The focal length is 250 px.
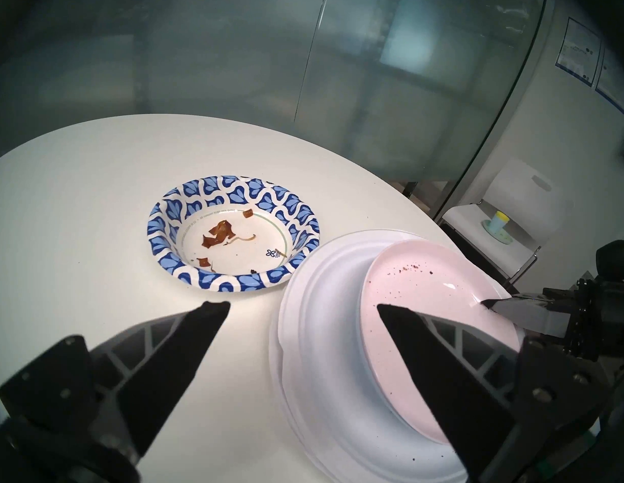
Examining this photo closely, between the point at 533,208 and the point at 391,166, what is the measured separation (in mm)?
810

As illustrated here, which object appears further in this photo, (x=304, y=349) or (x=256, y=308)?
(x=256, y=308)

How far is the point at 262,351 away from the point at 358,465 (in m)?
0.11

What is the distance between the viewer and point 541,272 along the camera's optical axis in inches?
47.34

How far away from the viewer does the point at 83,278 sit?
20.4 centimetres

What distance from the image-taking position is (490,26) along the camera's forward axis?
0.81 m

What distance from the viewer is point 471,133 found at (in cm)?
130.0

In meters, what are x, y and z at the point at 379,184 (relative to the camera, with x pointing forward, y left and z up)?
(0.522, -0.144, 0.121)

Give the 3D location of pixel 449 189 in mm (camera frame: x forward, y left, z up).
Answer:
(1696, -978, 368)

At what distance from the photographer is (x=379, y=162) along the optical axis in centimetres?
114.8

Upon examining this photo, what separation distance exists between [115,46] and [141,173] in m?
0.41

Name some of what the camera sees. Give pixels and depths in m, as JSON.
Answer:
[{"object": "small patterned bowl", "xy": [234, 235], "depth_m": 0.299}]

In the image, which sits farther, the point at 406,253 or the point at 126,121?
the point at 126,121

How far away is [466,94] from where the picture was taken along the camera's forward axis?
1.06 m

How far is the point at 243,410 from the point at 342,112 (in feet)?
3.03

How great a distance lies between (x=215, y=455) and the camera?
0.467 feet

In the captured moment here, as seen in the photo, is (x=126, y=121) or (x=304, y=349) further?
(x=126, y=121)

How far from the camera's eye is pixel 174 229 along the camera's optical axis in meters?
0.26
